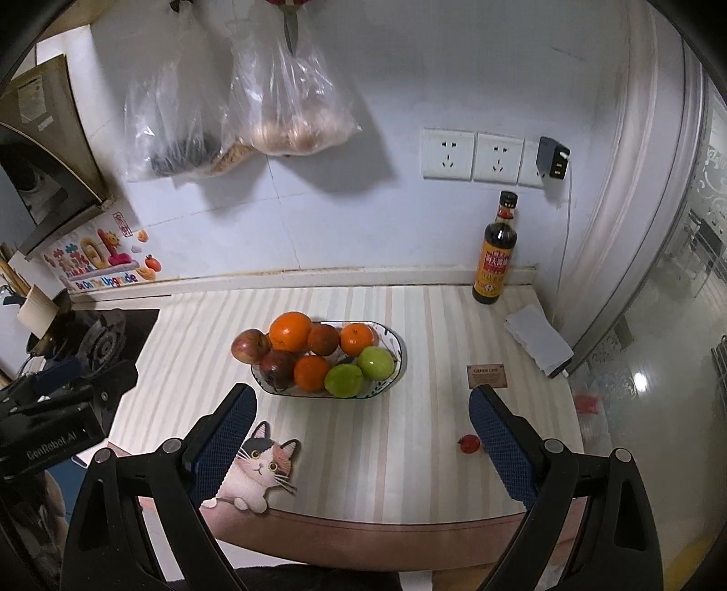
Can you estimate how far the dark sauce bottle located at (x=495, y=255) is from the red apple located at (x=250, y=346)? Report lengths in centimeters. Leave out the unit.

46

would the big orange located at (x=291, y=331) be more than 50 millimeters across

Yes

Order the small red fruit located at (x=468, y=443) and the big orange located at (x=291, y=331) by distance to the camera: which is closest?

small red fruit

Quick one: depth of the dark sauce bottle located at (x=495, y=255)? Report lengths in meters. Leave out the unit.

0.47

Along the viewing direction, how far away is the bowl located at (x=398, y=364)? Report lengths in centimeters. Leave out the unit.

46

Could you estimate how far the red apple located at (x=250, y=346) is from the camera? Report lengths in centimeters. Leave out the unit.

45

